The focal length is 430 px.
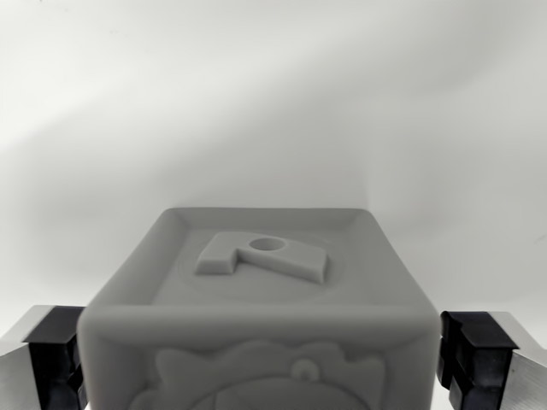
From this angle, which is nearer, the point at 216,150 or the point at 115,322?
the point at 115,322

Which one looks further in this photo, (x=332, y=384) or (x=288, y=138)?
(x=288, y=138)

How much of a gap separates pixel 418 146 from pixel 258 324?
0.066 metres

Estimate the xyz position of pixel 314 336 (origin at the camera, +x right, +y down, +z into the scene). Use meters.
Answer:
(0.006, 0.020, 0.068)

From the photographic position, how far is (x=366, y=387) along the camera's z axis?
0.235 feet

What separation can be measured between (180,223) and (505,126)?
8.5 cm

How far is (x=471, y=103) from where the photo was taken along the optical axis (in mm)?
107

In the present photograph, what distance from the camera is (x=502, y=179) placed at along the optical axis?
0.112 metres

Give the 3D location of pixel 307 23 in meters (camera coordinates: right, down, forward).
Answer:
(0.006, -0.043, 0.101)

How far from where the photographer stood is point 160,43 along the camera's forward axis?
4.05 inches

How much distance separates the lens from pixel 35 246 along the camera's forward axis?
0.118m

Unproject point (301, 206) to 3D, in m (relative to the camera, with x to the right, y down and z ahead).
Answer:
(0.006, 0.000, 0.115)

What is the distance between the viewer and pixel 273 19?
101mm

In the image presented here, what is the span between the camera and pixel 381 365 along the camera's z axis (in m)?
0.070

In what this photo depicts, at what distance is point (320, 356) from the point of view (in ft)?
0.226

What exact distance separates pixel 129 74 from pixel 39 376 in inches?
2.71

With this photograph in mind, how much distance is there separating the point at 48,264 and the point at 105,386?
2.45 inches

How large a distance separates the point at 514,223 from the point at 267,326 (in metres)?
0.081

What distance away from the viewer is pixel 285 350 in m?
0.068

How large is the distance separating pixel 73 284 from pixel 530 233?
12.5 centimetres
